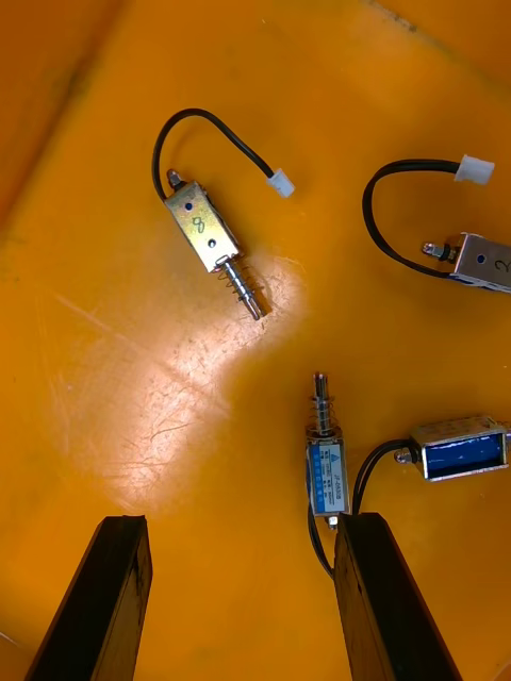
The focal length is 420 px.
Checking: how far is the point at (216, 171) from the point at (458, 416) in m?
Around 0.129 meters.

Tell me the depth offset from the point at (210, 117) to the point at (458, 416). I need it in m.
The point at (458, 416) sits 0.029 meters further back.

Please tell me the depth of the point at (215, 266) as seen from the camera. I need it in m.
Its depth is about 0.145 meters.

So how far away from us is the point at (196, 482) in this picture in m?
The depth is 0.171 meters.

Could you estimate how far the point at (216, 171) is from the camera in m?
I'd say 0.155 meters.

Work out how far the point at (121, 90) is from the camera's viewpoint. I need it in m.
Maybe 0.156 meters.

